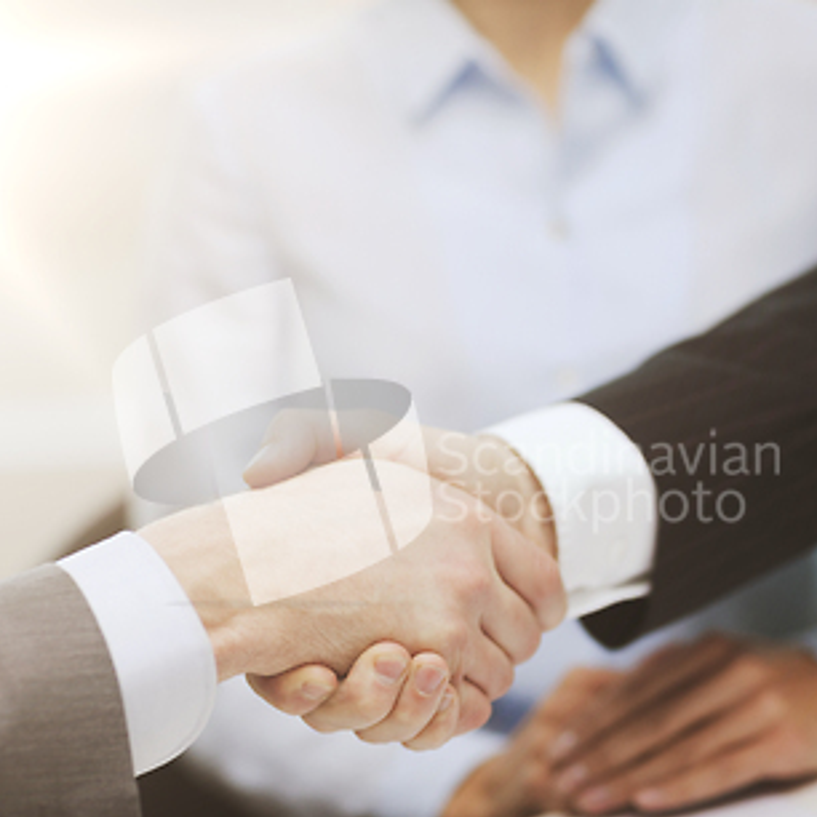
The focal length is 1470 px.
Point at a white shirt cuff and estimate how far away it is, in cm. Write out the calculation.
Pixel: (148, 644)
Opposite edges: (113, 537), (182, 751)
Size in pixels = √((182 - 113)² + (751 - 537)²) = 225 px
Actual size ≈ 8.5 cm
Distance = focal length · actual size / size in pixels = 1470 · 8.5 / 225 = 55.5 cm
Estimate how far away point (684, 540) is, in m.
0.68
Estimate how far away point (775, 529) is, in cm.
71.1
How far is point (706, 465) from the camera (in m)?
0.68
